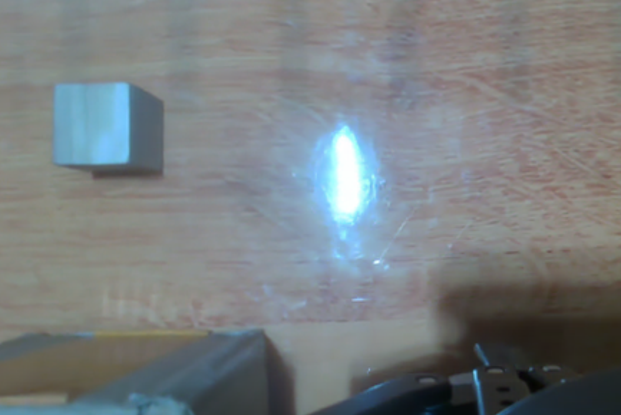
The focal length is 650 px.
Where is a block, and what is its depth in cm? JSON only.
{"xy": [108, 112], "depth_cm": 23.6}
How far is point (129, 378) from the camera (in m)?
0.177
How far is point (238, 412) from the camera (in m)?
0.201
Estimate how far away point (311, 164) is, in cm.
26.4
